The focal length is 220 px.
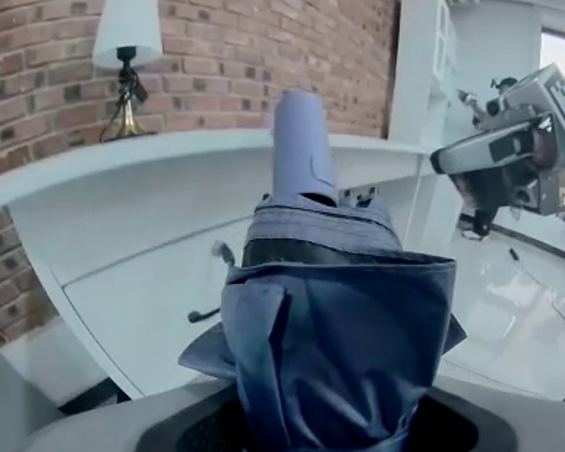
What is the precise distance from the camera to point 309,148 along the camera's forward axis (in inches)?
4.85

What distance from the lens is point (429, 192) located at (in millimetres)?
904

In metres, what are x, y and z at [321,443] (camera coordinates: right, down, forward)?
(0.012, 0.084, 0.060)

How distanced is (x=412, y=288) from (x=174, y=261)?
0.676 ft

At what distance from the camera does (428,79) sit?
1.160 m

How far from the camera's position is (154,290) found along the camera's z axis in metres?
0.198

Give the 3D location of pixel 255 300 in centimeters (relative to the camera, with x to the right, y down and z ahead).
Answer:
(-1.0, 2.6, 7.5)

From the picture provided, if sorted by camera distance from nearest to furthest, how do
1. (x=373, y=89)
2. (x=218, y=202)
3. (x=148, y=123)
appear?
(x=218, y=202) < (x=148, y=123) < (x=373, y=89)

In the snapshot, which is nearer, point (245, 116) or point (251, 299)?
point (251, 299)

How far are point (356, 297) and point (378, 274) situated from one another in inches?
0.46

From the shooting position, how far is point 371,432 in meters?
0.056

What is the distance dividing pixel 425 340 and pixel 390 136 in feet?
5.606

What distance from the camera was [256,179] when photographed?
251 millimetres

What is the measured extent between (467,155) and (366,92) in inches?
55.62

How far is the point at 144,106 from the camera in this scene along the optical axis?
57.5 centimetres

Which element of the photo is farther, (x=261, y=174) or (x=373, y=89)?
(x=373, y=89)

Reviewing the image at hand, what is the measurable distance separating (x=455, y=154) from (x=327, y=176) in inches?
5.48

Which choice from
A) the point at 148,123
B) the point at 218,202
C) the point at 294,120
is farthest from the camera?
the point at 148,123

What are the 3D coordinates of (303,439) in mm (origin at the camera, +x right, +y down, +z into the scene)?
(5, 81, 61)

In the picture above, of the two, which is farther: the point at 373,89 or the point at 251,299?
the point at 373,89

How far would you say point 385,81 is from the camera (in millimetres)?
1382

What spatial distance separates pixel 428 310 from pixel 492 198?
22.7 cm

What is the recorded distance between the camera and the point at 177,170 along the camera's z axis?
19.4 centimetres
